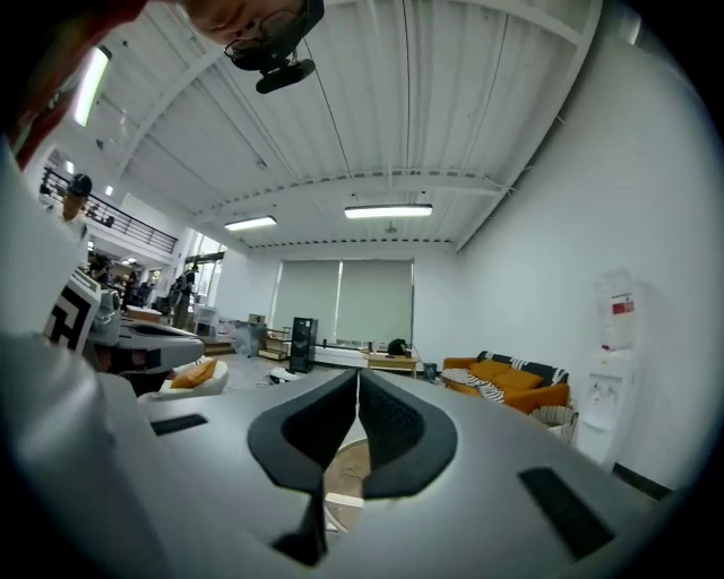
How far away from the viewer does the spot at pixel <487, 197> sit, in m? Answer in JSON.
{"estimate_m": 1.936}
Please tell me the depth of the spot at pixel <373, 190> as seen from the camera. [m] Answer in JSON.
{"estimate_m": 1.981}
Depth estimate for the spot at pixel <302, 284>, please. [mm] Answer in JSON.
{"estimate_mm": 4103}
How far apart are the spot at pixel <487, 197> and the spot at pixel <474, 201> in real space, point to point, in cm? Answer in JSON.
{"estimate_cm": 21.1}
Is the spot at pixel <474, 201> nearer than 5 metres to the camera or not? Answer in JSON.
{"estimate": true}
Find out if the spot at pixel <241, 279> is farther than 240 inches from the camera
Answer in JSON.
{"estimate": false}
